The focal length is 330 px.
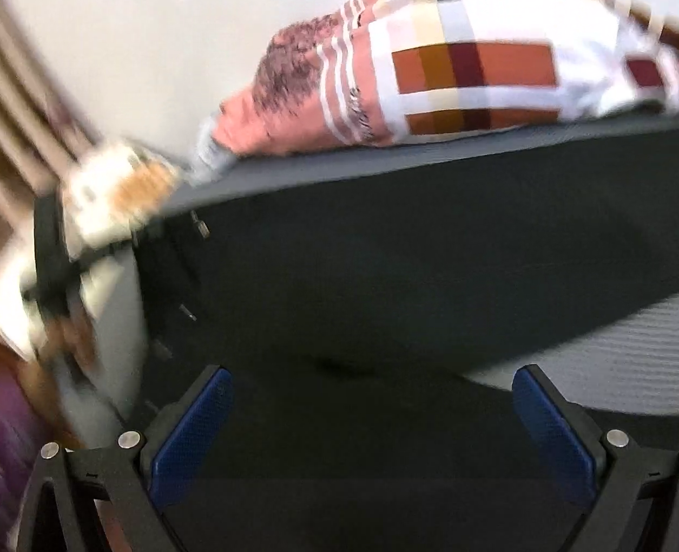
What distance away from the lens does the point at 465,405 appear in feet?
0.637

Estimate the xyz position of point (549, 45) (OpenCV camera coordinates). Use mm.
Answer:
(223, -257, 246)

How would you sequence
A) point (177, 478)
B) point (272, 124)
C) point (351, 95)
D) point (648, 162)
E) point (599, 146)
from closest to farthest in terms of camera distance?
point (177, 478)
point (648, 162)
point (599, 146)
point (351, 95)
point (272, 124)

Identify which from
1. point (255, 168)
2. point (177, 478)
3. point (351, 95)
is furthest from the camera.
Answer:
point (255, 168)

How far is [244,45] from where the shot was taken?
0.513m

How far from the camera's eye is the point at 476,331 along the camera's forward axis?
226 mm

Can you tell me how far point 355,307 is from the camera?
28.1cm

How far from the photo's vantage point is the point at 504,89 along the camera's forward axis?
284 mm

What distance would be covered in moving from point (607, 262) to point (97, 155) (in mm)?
1302

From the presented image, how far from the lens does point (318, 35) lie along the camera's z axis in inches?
17.54

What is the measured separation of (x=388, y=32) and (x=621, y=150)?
299mm

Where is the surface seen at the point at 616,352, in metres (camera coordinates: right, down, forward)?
(0.189, 0.055, 0.167)

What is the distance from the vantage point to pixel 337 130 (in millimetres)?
398

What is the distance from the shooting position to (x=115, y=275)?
24.94 inches

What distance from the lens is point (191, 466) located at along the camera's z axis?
0.079 meters

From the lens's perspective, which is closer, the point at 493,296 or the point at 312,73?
the point at 493,296

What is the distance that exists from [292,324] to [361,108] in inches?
10.18

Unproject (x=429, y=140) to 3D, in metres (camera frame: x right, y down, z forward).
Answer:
(0.106, -0.164, 0.368)

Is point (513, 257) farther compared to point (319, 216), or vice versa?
point (319, 216)

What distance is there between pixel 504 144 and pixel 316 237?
0.778ft

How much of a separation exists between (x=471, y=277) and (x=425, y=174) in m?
0.147

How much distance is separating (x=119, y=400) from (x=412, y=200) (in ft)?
1.598
